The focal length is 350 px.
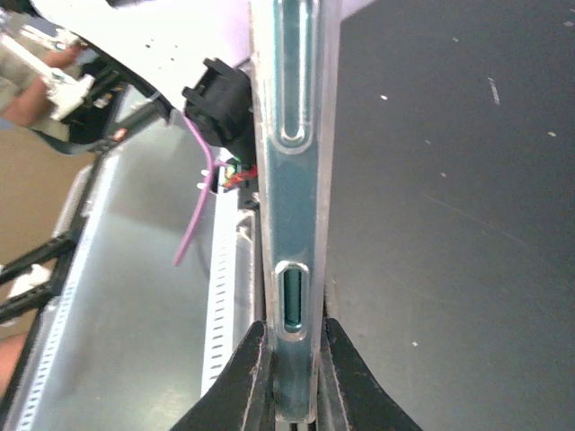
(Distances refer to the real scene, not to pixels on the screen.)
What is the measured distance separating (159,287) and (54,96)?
114.6 cm

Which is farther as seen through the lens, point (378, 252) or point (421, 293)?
point (378, 252)

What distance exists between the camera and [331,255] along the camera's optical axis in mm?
387

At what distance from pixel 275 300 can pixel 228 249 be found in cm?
42.3

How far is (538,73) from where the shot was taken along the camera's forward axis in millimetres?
361

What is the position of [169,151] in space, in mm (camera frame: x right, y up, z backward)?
(-237, 135, -727)

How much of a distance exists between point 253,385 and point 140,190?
708 mm

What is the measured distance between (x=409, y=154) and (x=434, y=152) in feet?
0.089

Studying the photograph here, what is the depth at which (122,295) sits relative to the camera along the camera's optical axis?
1.838 ft

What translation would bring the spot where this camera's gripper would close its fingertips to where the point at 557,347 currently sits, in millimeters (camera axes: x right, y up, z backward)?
(190, -59, -150)

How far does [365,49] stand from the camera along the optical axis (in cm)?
54.3

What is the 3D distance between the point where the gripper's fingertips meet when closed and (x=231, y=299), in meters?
0.351

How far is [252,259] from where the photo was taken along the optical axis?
0.447 m

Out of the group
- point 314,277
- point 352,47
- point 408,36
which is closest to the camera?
point 314,277

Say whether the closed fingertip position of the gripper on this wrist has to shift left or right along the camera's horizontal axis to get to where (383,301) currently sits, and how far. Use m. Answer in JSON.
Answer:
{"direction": "right", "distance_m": 0.090}

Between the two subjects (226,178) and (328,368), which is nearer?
(328,368)

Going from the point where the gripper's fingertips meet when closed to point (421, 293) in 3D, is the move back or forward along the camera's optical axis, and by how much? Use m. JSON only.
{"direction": "forward", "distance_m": 0.219}

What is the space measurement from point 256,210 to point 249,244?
49mm

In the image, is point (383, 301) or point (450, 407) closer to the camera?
point (450, 407)

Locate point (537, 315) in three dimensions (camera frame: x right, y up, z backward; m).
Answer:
(0.190, -0.074, -0.260)

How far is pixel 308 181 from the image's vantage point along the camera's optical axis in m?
0.053

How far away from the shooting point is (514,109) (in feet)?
1.167

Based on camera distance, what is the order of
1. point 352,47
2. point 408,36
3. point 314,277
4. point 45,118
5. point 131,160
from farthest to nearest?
1. point 45,118
2. point 131,160
3. point 352,47
4. point 408,36
5. point 314,277

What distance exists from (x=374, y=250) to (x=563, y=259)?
155 mm

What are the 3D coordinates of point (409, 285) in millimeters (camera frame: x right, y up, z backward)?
(116, -64, -323)

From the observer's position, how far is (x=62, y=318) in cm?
62.6

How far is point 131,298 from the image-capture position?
0.543m
